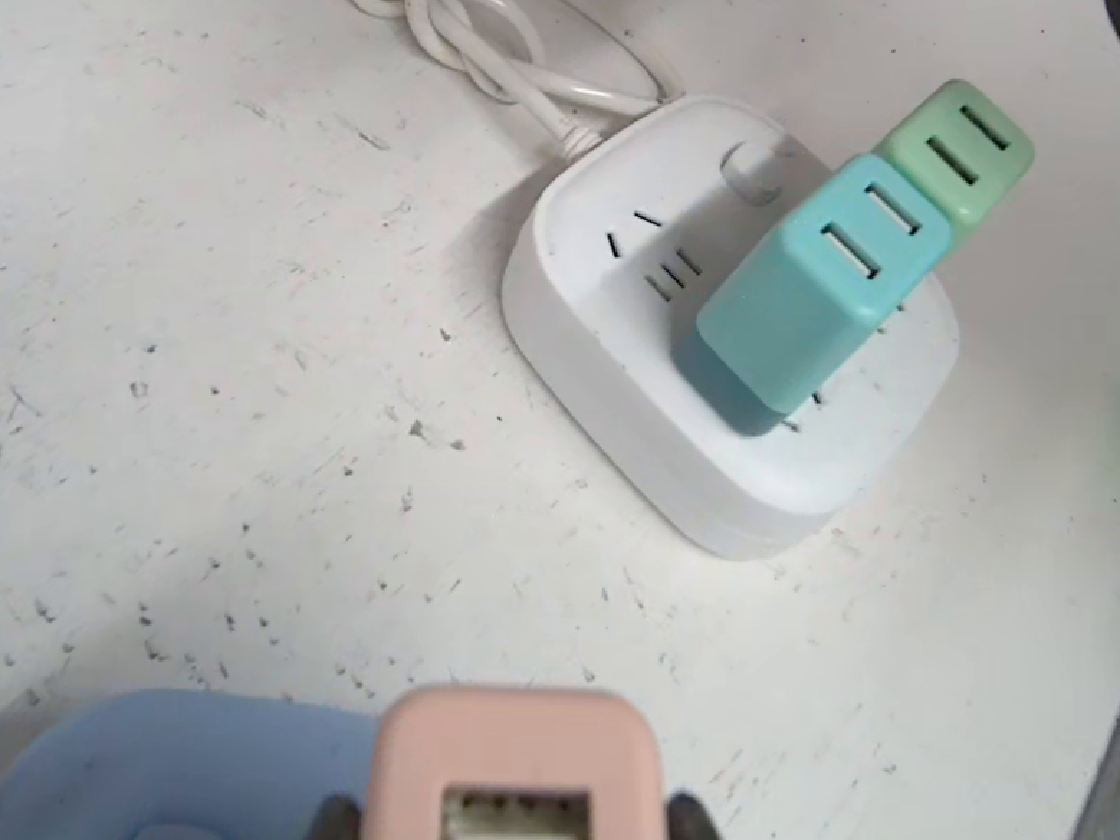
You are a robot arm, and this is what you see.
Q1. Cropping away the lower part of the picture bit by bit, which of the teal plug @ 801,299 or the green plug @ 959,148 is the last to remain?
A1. The green plug

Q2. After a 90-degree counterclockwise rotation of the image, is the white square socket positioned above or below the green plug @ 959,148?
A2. Below

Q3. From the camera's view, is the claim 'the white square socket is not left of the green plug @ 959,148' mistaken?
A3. Yes

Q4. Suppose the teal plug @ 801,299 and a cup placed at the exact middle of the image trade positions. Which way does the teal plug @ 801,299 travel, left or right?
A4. Left

